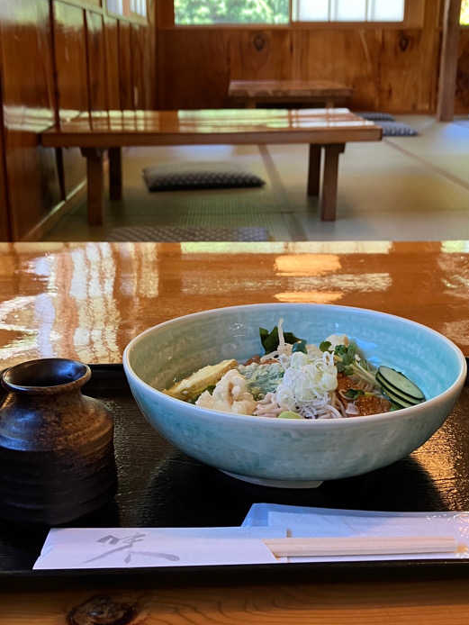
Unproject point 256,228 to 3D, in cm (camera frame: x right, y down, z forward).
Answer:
(9, -36, 328)

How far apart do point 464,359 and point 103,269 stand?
2.15 ft

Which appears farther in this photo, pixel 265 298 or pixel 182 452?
pixel 265 298

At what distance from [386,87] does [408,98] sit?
29cm

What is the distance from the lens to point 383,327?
2.08ft

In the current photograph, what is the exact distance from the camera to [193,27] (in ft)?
26.0

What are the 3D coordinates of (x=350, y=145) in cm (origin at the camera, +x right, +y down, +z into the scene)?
(87, -126, 567)

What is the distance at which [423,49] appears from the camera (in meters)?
8.08

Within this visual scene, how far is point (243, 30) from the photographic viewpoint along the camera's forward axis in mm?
7902

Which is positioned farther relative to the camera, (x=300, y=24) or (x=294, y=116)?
(x=300, y=24)

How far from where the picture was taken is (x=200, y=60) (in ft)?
26.4

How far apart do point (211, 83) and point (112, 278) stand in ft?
24.6

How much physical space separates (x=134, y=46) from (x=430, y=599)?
6.37 metres

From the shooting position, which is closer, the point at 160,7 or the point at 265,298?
the point at 265,298

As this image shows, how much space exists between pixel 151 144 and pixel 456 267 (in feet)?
7.63

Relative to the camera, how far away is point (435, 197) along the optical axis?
3840mm

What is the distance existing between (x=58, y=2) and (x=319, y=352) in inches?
131

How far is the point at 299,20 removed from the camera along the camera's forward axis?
796 cm

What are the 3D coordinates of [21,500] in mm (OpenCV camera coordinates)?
(-125, 110, 448)

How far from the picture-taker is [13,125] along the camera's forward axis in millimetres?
2803

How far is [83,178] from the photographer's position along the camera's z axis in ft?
14.6

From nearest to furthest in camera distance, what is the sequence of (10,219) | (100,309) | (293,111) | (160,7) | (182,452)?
(182,452) < (100,309) < (10,219) < (293,111) < (160,7)

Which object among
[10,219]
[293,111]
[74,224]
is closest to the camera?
[10,219]
